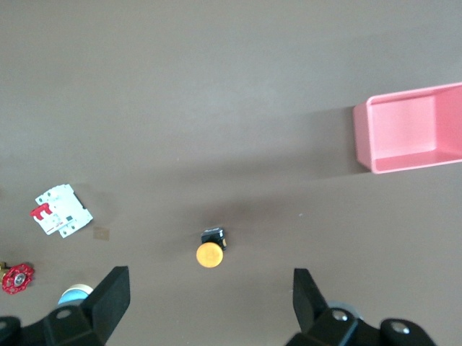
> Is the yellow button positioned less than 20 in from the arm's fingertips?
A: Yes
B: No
A
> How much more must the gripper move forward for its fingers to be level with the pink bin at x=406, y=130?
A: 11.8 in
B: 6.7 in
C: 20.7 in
A
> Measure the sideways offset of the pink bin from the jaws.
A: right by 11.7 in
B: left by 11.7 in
A
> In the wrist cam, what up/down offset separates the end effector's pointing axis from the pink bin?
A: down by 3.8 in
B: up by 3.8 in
B
